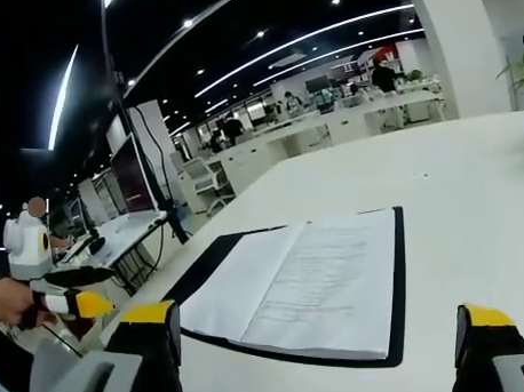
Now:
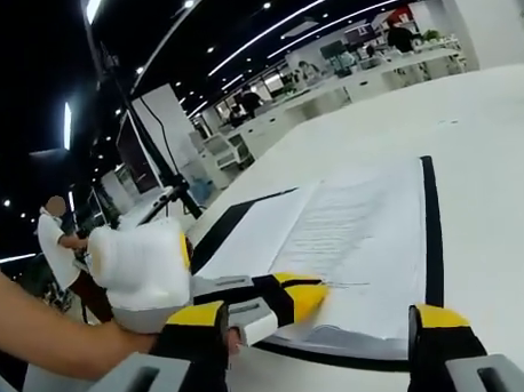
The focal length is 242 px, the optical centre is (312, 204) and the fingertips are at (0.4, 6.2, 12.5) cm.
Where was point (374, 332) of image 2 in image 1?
[352, 347]
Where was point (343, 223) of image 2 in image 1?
[327, 259]
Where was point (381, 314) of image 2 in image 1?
[359, 332]
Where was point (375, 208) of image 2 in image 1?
[354, 250]
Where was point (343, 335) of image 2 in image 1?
[329, 345]
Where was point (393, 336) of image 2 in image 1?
[365, 349]
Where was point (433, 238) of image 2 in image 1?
[398, 279]
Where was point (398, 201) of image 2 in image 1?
[373, 246]
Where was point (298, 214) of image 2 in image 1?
[287, 250]
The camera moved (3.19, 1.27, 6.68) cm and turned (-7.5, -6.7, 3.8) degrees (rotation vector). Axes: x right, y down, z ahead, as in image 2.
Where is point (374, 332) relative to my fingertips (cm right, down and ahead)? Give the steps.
In image 1: (352, 347)
Lens distortion: too large to triangulate
Depth ≈ 16.2 cm
Right of the camera ≈ 4.7 cm
Down from the camera ≈ 9.8 cm
Offset = (right, down, depth) - fingertips = (4.7, 9.8, 16.2) - (0.4, 6.2, 12.5) = (4.3, 3.6, 3.7) cm
Between the fingers? no
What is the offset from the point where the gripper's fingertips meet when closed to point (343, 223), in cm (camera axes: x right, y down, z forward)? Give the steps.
In image 1: (327, 259)
Lens distortion: small
Corrected for the turn = (327, 259) rotated by (7.5, 6.7, -3.8) degrees = (358, 225)
Parallax in x = 358 - 343 = 15 px
Pixels from centre = 358 - 312 = 46 px
Depth = (focal length × move right - pixels from centre × move ahead) / parallax = (242 × 3.19 - 46 × 6.68) / 15 = (771.98 - 307.28) / 15 = 464.7 / 15 = 31.0 cm
Right of the camera = (x - centre x) × depth / focal length = (343 - 312) × 31.0 / 242 = 4.0 cm
Down from the camera = (y - centre y) × depth / focal length = (223 - 204) × 31.0 / 242 = 2.4 cm
Offset = (right, down, depth) - fingertips = (4.0, 2.4, 31.0) - (0.4, 6.2, 12.5) = (3.6, -3.8, 18.5) cm
Between the fingers? no
